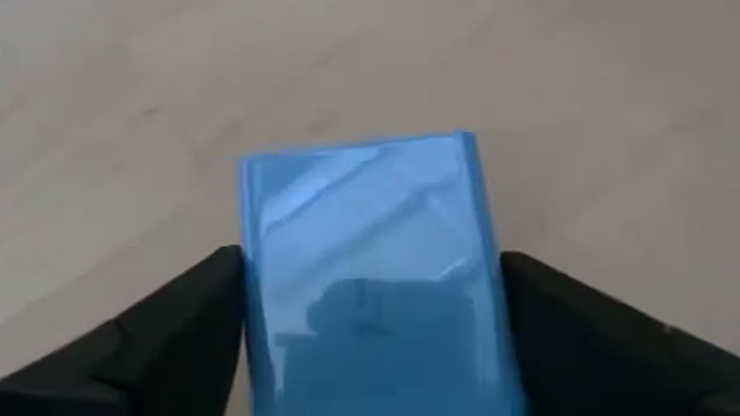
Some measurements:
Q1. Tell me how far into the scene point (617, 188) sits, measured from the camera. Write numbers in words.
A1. Thirteen centimetres.

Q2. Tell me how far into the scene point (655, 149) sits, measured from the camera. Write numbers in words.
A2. Thirteen centimetres.

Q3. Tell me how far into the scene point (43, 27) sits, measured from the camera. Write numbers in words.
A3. Fourteen centimetres.

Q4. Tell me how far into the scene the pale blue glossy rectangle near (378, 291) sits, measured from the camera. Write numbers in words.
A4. Ten centimetres.

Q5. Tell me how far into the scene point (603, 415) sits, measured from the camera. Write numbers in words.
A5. Eight centimetres.

